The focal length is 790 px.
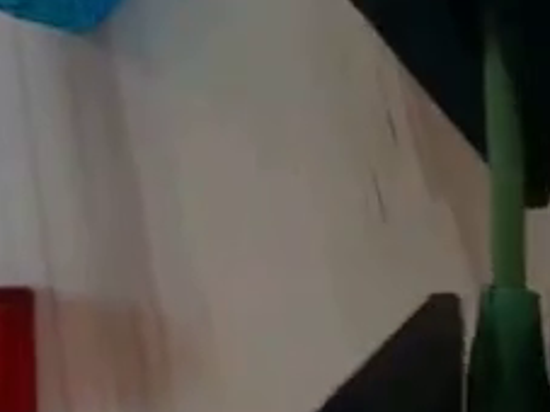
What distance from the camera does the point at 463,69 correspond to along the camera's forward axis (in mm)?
111

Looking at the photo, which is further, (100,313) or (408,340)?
(100,313)

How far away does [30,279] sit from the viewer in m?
0.34

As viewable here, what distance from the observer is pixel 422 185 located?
0.24m

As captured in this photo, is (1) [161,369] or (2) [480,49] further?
(1) [161,369]

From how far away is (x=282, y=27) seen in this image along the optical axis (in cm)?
28.0

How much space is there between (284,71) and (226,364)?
10.2cm

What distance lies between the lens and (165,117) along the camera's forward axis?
30.7cm

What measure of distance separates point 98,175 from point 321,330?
120 mm

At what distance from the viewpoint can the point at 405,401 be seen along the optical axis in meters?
0.07

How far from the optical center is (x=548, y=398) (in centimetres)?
9.4

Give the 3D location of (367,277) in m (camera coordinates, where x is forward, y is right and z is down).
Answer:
(0.245, 0.029, 0.022)

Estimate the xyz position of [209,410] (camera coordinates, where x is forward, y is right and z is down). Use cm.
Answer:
(27.6, -2.1, 6.9)

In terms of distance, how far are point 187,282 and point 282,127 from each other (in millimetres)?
65

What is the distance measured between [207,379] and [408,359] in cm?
20.4

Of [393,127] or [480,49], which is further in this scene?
[393,127]

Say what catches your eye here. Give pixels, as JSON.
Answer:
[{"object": "thin green stem", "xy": [505, 216]}]

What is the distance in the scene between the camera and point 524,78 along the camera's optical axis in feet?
0.35
